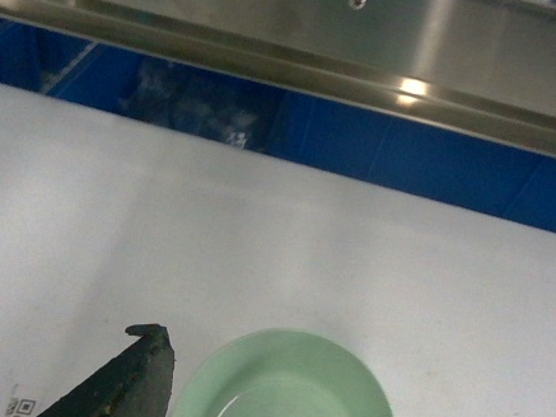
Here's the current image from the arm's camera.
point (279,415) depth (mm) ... 302
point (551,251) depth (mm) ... 404
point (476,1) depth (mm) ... 293
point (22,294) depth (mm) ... 339
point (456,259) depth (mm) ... 386
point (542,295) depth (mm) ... 375
